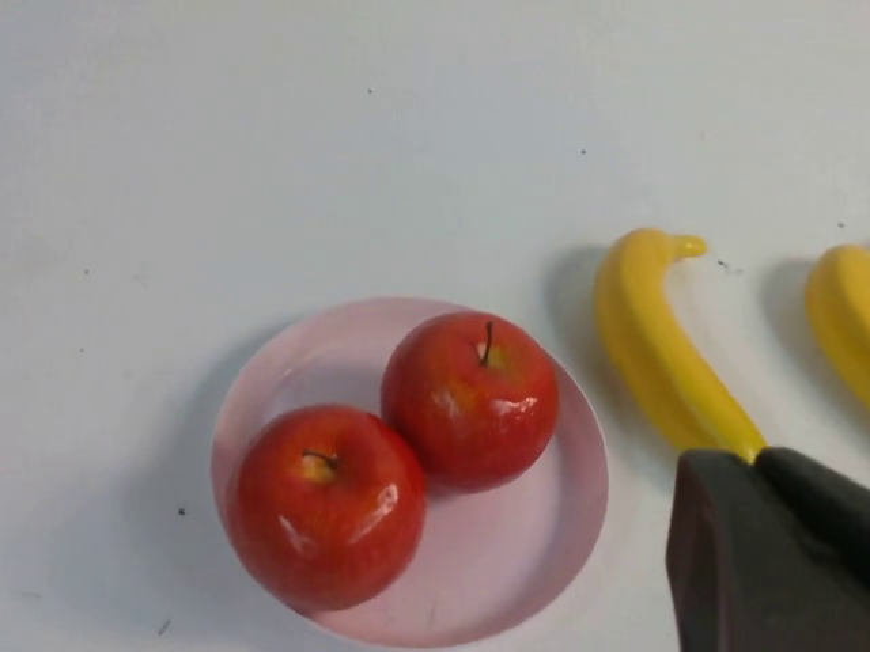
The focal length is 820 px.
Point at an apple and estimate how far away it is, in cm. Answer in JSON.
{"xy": [328, 489], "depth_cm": 30.3}
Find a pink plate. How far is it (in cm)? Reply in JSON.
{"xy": [503, 549], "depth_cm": 37.1}
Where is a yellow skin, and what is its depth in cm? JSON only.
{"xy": [681, 394], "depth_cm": 39.2}
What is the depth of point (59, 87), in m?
0.533
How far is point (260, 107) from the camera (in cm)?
54.4
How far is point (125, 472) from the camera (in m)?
0.379
